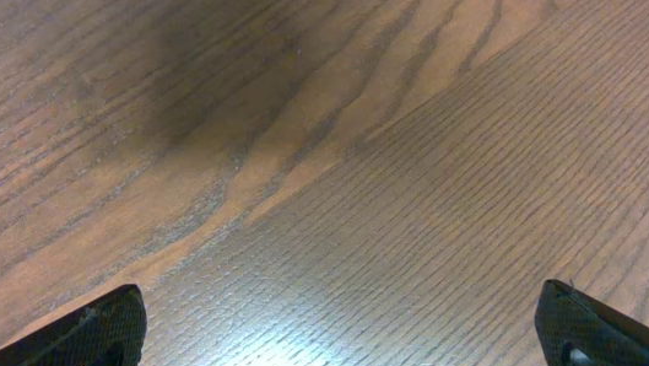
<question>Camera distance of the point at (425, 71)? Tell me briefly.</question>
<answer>Somewhere near 218 mm.</answer>
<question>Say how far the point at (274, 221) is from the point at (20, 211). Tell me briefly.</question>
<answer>About 120 mm apart.</answer>
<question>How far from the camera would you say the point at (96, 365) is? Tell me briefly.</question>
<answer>Close to 86 mm.</answer>
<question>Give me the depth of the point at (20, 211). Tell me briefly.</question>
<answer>Maybe 193 mm.</answer>
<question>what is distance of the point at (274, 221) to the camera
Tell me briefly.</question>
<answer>Looks like 206 mm.</answer>
